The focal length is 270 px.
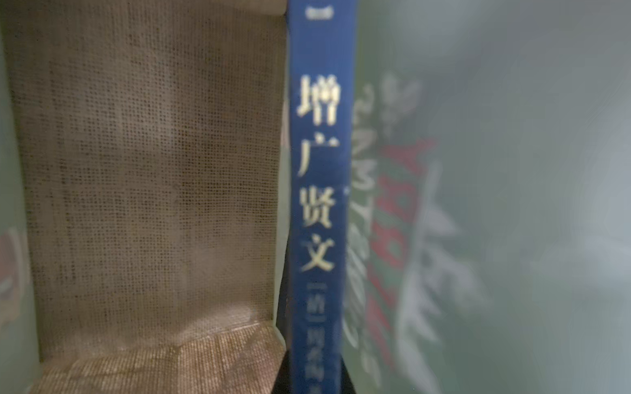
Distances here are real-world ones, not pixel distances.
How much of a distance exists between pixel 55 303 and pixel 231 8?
0.207 metres

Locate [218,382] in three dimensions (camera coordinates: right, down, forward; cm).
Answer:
(-6.2, 11.1, 16.9)

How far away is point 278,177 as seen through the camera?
0.212 m

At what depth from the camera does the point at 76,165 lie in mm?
157

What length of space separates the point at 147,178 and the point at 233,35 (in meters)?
0.103

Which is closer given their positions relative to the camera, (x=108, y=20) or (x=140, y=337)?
(x=108, y=20)

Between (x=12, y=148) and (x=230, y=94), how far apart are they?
117 mm

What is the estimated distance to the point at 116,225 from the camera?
172 millimetres

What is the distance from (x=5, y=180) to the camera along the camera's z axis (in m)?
0.132

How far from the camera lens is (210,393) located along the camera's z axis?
16.2cm

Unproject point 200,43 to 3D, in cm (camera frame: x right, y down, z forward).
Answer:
(-7.2, -8.9, 17.2)

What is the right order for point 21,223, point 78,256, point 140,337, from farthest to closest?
point 140,337
point 78,256
point 21,223

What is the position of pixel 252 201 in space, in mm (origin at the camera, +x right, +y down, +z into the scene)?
(-49, 4, 208)

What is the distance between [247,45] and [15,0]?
114mm

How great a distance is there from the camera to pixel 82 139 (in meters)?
0.156

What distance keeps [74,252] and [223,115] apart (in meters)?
0.123

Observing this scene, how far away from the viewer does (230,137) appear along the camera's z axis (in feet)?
0.632

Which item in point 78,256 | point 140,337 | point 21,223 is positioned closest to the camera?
point 21,223

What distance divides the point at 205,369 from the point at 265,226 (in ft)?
0.328

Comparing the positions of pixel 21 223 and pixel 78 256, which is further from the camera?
pixel 78 256

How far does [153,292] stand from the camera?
19.1 centimetres

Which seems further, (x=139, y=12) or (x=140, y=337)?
(x=140, y=337)

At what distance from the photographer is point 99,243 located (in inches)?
6.69
